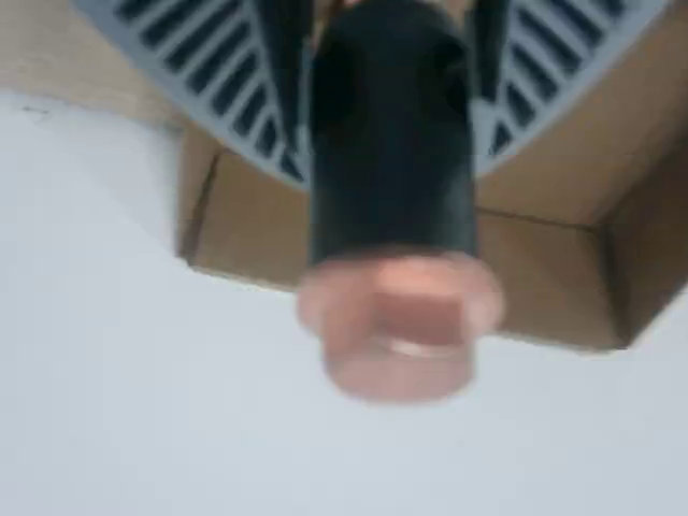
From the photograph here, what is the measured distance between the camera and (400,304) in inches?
3.89

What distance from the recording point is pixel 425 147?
4.18 inches

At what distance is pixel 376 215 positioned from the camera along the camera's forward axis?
0.101 metres

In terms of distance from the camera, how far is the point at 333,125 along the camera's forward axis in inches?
4.41

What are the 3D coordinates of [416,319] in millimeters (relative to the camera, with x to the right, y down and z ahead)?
(12, 12, 98)

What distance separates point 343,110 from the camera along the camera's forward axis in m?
0.111

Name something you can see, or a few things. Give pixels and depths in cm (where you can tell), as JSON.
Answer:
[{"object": "copper bolt", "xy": [398, 328]}, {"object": "black sleeve", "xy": [391, 119], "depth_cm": 10.7}]

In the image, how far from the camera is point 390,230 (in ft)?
0.325

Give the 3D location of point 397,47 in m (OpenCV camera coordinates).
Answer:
(0.010, -0.049, 0.113)

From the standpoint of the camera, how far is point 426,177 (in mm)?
104

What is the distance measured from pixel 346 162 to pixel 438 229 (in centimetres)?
2.5

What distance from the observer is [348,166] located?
10.6 cm

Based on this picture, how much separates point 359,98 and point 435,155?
0.072 feet
